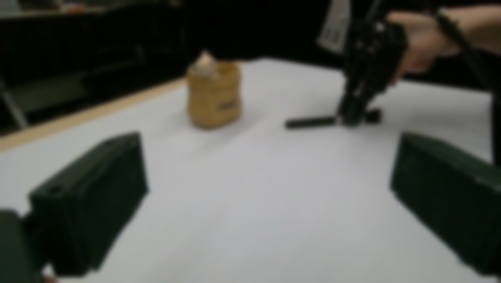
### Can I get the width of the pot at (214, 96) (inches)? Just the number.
2.9

